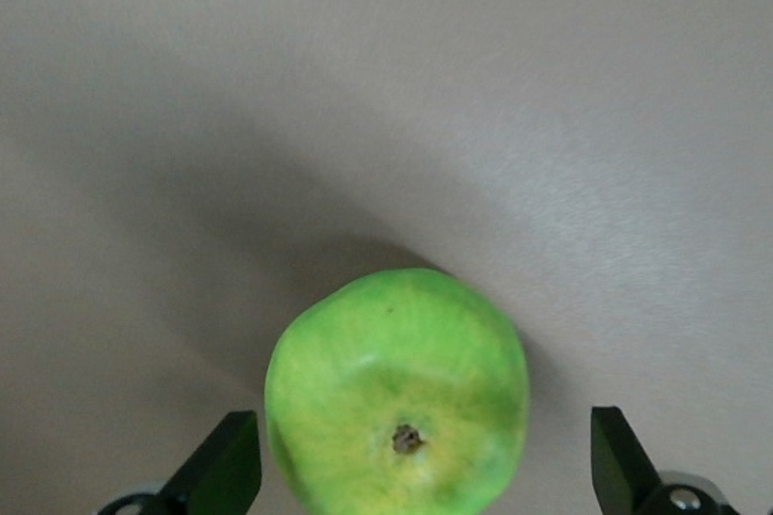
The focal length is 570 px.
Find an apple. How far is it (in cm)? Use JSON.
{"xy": [395, 382], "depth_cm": 13.3}
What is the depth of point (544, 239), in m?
0.208
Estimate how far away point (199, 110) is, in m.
0.205
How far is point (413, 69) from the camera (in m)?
0.206
